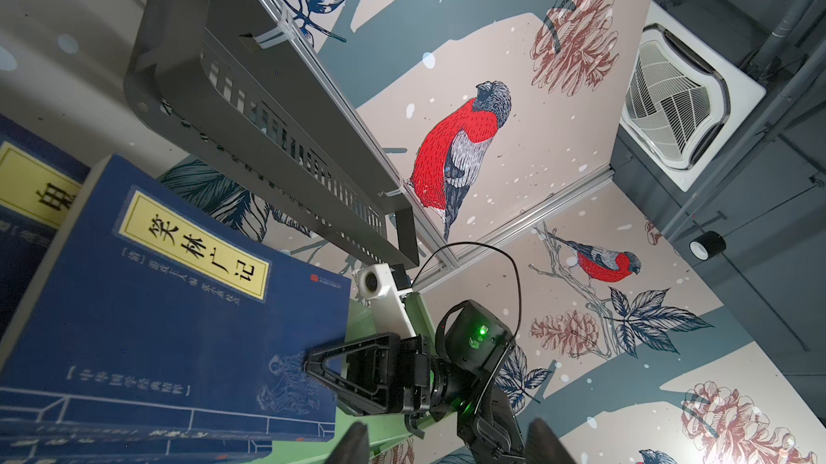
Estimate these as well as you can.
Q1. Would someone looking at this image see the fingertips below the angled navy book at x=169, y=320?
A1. Yep.

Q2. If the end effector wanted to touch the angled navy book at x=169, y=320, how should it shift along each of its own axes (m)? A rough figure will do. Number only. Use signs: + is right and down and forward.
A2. (-0.15, 0.02, 0.08)

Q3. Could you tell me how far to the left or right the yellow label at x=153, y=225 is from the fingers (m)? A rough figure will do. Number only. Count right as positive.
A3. -0.17

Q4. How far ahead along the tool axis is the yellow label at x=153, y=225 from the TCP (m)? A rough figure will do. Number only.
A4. 0.10

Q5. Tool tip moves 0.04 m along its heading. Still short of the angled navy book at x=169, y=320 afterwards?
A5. Yep.

